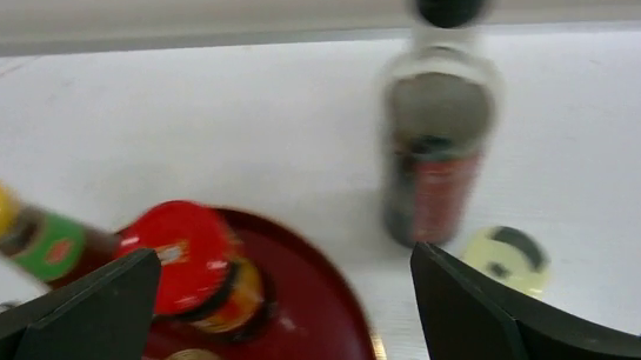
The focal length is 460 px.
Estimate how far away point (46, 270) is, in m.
0.263
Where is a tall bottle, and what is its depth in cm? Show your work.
Position in the image: (58, 250)
Edges: (15, 264), (40, 208)
Size in the image = √((40 − 15)² + (264 − 208)²) = 61 px
Physical size ≈ 3.3 cm
Depth = focal length × physical size ÷ size in the image = 460 × 3.3 ÷ 61 = 24.9 cm
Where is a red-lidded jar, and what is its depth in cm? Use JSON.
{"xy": [212, 288], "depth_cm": 25.0}
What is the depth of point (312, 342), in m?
0.356
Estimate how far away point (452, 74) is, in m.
0.216
